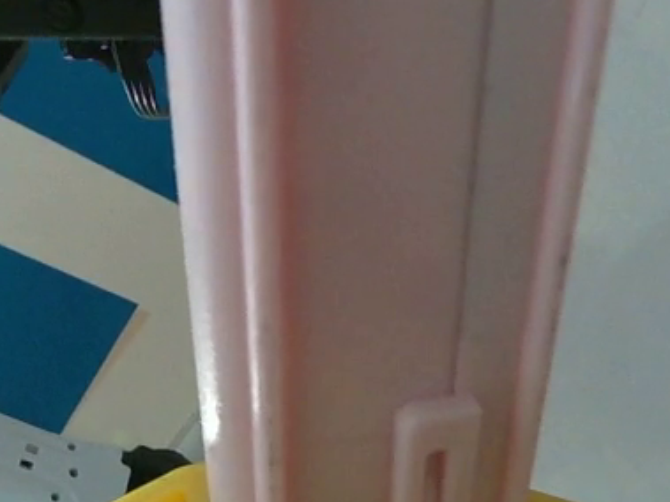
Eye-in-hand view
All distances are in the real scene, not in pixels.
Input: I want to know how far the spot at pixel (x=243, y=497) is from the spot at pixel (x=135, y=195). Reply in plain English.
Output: As the crow flies, the spot at pixel (x=243, y=497) to the spot at pixel (x=135, y=195) is 0.680 m.
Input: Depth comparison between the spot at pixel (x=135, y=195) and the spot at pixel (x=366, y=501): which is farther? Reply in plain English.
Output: As for the spot at pixel (x=135, y=195) and the spot at pixel (x=366, y=501), the farther away is the spot at pixel (x=135, y=195).
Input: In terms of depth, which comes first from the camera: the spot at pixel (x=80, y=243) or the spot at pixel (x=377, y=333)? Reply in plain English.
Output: In this photo, of the spot at pixel (x=80, y=243) and the spot at pixel (x=377, y=333), the one closer to the camera is the spot at pixel (x=377, y=333).
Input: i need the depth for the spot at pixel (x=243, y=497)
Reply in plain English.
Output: The spot at pixel (x=243, y=497) lies at roughly 0.060 m from the camera.
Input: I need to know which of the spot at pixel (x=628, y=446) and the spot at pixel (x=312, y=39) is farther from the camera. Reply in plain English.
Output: Looking at the spot at pixel (x=628, y=446) and the spot at pixel (x=312, y=39), the one further back is the spot at pixel (x=628, y=446).
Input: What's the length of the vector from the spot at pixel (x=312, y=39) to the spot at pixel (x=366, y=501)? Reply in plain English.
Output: Taking depth into account, the spot at pixel (x=312, y=39) and the spot at pixel (x=366, y=501) are 0.039 m apart.
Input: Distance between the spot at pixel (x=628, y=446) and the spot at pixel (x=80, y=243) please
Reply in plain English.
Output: As the crow flies, the spot at pixel (x=628, y=446) to the spot at pixel (x=80, y=243) is 0.561 m.
